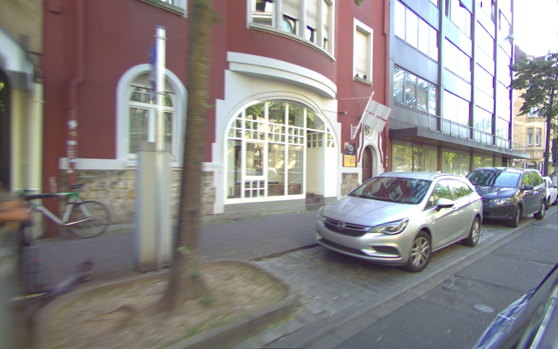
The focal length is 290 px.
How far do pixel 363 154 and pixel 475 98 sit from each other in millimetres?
14798

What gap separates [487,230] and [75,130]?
980 centimetres

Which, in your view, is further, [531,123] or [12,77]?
[531,123]

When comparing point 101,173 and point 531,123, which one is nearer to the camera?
point 101,173

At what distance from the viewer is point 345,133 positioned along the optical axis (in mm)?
11030

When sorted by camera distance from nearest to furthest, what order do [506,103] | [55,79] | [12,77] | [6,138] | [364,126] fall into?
[12,77], [6,138], [55,79], [364,126], [506,103]

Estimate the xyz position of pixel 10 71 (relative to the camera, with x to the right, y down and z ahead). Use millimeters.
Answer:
(-3787, -1368, 4121)

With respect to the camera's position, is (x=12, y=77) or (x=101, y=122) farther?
(x=101, y=122)

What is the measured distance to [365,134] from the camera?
11.9m

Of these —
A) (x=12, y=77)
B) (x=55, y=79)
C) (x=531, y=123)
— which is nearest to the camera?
(x=12, y=77)

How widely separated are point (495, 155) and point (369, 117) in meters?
21.1

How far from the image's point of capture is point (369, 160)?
41.4 feet

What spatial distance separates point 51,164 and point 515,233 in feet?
35.0

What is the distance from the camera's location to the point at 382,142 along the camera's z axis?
500 inches

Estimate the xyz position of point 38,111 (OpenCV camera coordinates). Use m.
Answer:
(-4.16, -1.01, 5.07)

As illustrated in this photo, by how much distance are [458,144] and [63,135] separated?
63.3ft

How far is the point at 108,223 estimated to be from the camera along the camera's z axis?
18.5ft

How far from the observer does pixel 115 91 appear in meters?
5.96

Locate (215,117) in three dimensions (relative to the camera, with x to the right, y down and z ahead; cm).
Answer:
(-154, -133, 746)

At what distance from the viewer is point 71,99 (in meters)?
5.34

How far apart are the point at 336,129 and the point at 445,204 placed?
6201 mm

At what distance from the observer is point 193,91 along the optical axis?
292 centimetres

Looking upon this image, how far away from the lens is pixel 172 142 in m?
6.95
